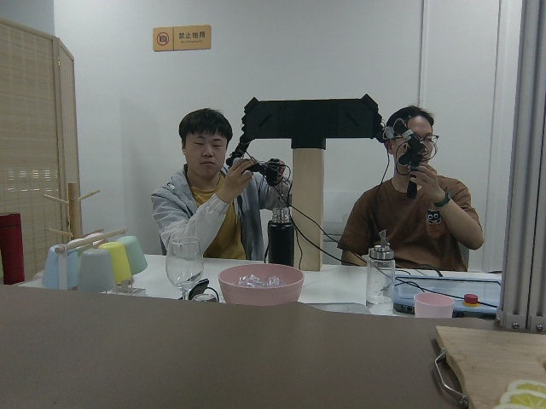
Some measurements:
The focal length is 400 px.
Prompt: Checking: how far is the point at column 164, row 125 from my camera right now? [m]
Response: 2.707

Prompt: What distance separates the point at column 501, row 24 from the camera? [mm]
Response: 2230

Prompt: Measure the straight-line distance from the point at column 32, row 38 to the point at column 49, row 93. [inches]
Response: 9.6

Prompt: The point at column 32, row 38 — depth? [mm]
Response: 1796

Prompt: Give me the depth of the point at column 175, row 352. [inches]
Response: 20.7

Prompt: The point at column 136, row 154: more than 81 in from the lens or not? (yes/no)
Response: Yes

